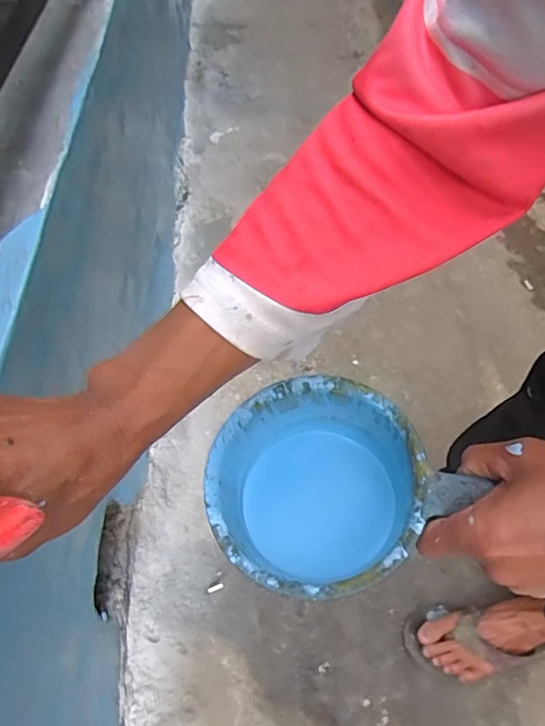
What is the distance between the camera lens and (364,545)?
378mm

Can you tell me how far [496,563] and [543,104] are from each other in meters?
0.227

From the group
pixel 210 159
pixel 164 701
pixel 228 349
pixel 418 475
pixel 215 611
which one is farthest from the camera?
pixel 210 159

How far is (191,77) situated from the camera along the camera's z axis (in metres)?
1.960

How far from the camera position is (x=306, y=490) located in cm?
40.7

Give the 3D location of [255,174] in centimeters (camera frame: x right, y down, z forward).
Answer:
(-5.3, -58.7, 162.5)

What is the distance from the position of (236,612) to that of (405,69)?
82.7 centimetres

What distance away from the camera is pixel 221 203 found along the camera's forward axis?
1526 mm

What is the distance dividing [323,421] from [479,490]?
13.3cm

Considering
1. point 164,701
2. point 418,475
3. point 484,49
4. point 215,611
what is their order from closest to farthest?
point 484,49, point 418,475, point 164,701, point 215,611

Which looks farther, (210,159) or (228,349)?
(210,159)

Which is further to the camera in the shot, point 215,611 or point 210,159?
point 210,159

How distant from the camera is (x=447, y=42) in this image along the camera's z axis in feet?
0.746

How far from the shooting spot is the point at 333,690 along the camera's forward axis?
2.613 ft

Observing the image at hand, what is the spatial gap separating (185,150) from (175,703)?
1.474 metres

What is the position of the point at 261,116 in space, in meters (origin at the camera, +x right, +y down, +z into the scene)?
(-0.040, -0.869, 1.837)

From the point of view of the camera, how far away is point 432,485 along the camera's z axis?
323mm

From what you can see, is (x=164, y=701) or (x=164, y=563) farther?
(x=164, y=563)

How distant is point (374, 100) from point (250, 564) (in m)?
0.266

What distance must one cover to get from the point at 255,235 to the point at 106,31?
692 millimetres

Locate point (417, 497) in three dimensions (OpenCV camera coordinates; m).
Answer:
(0.090, 0.084, 0.325)

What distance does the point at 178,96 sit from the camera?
1.712 metres

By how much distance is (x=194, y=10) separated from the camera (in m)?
2.288
